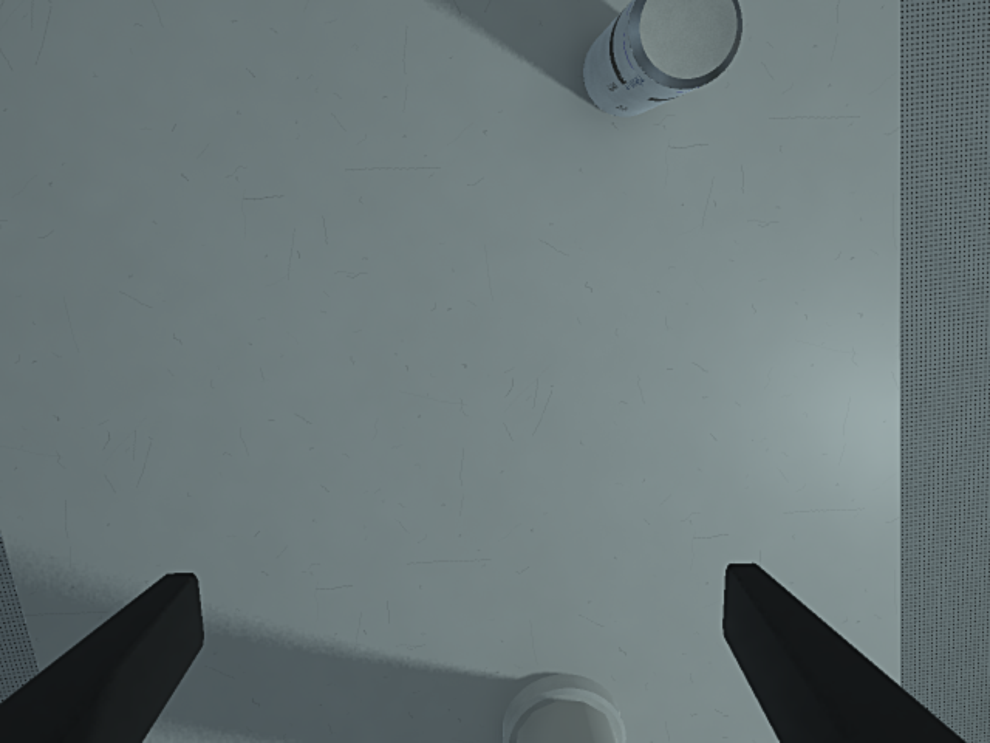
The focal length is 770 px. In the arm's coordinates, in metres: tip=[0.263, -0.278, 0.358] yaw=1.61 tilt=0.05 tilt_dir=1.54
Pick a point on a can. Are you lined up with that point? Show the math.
Can: at (661, 53)
Going straight down, the gripper lands at: (454, 321)
Offset right in the picture ≈ 0.098 m
Offset up in the picture ≈ 0.142 m
Picture right, in the arm's axes = (cos(yaw), sin(yaw)) = (cos(1.61), sin(1.61)) = (-0.039, 0.999)
Picture up, in the arm's axes = (-sin(yaw), cos(yaw)) = (-0.999, -0.039)
Move = offset right × picture right + offset up × picture up = 0.098 × (-0.039, 0.999) + 0.142 × (-0.999, -0.039) = (-0.146, 0.092) m
Target = tip + move = (0.263, -0.278) + (-0.146, 0.092) = (0.117, -0.186) m
Length of the move = √((-0.146)² + 0.092²) = 0.173 m
Lined up (within 0.02 m)? 0.173 ≥ 0.02, so no
